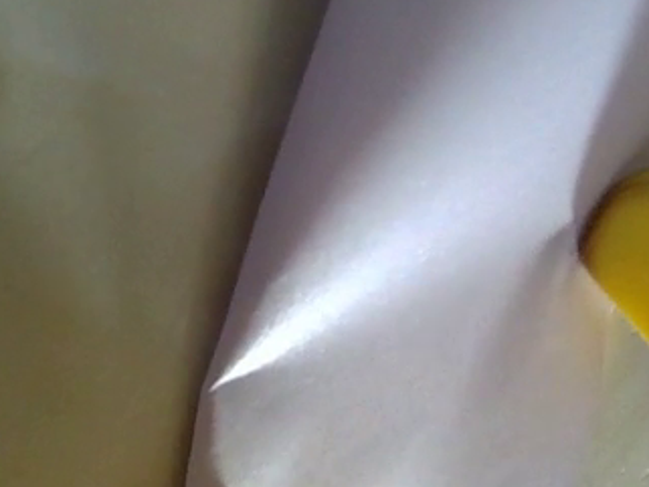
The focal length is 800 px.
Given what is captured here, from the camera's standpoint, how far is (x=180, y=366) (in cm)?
7.7

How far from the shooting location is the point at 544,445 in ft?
0.51

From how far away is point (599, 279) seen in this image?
0.13m

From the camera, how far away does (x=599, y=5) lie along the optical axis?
0.10m

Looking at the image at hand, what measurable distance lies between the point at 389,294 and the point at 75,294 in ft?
0.14

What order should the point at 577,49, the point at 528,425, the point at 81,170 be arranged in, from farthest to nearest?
the point at 528,425
the point at 577,49
the point at 81,170

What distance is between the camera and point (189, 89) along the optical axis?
0.213 ft

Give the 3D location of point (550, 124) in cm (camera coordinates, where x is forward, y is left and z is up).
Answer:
(10.5, -2.9, 1.5)

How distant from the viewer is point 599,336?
0.15 meters

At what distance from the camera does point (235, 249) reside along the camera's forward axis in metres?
0.08

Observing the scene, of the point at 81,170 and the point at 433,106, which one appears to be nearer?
the point at 81,170

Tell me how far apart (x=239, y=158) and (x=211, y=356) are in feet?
0.07

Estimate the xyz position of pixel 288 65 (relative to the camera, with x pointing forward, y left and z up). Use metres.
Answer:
(0.071, 0.003, 0.016)

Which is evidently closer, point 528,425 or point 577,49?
point 577,49

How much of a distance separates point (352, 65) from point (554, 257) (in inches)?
2.34

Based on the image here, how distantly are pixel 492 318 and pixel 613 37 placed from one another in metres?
0.04

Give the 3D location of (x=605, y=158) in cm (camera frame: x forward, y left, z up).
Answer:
(12.1, -4.1, 1.2)

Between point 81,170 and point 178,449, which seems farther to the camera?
point 178,449

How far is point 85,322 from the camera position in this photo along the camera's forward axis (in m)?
0.07

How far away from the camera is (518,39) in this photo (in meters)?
0.09

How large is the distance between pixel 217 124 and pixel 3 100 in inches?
0.76

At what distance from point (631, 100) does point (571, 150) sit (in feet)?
0.05

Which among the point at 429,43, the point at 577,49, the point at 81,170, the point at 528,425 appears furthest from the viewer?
the point at 528,425
